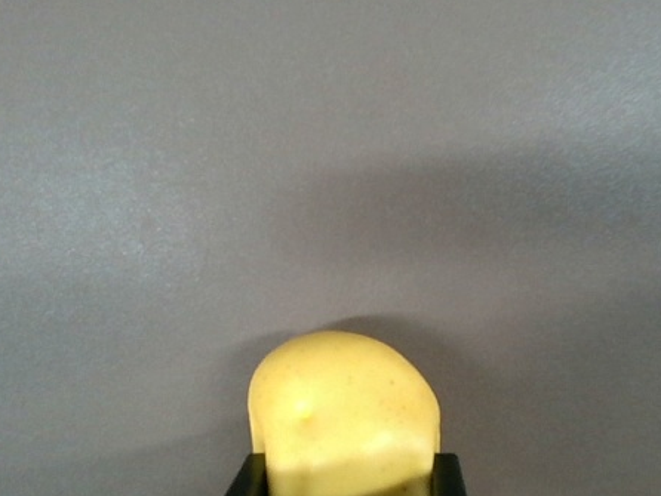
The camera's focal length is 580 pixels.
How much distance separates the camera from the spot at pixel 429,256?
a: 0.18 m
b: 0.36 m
a
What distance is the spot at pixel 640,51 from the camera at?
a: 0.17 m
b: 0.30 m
a
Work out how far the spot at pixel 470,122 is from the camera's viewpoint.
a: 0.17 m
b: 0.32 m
a
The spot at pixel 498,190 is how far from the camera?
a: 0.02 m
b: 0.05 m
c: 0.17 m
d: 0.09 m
c
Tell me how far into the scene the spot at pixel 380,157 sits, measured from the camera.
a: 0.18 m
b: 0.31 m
a
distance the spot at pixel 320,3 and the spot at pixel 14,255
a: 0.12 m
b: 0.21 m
a
